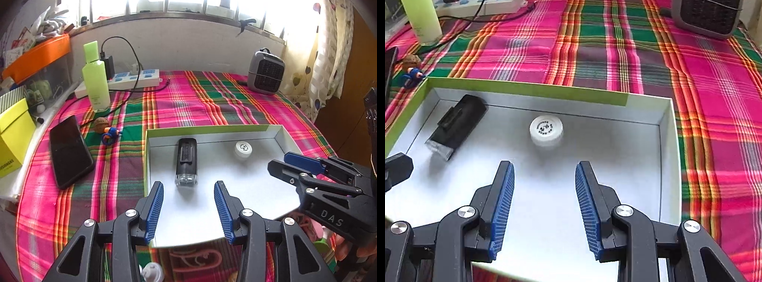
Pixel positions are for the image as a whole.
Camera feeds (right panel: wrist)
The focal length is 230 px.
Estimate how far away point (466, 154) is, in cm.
19.5
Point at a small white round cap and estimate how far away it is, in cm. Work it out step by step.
Pixel: (546, 129)
Endpoints: (546, 114), (546, 149)
Apparent size = 149 - 114 = 35 px
True size ~ 2.9 cm
Distance = focal length * true size / apparent size = 230 * 2.9 / 35 = 19.1 cm
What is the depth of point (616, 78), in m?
0.237
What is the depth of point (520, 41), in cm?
30.4
